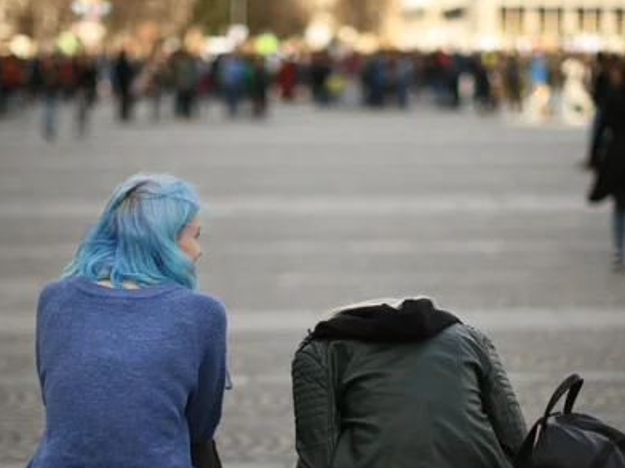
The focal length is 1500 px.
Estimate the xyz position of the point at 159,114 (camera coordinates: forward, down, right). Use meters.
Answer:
(39.10, -3.11, -3.99)

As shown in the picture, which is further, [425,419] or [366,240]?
[366,240]

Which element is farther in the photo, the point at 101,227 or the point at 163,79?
the point at 163,79

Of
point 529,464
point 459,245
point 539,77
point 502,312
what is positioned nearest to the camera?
point 529,464

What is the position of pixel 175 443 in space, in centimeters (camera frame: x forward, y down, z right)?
(396, 55, -36)

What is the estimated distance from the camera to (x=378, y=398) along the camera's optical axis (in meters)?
4.06

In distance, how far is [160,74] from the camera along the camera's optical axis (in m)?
39.5

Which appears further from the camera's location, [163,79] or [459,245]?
[163,79]

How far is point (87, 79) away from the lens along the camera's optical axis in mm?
29628

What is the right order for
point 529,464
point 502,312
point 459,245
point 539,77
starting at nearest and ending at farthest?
point 529,464 → point 502,312 → point 459,245 → point 539,77

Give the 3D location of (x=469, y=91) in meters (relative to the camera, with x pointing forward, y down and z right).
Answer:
(55.40, -5.24, 5.77)

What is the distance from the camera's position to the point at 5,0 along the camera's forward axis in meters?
69.6

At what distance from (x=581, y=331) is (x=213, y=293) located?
2.83 meters

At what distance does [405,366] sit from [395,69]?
41.6 metres

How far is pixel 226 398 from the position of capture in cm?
775

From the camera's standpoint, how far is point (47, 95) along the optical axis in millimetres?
27821

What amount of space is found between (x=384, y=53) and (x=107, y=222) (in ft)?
153

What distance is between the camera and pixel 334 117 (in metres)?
39.1

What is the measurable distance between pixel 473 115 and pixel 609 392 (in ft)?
107

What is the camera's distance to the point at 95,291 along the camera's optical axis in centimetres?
401

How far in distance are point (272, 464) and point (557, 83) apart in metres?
34.2

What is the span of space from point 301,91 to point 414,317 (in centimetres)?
4873

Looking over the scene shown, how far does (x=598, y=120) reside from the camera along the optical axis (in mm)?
12947
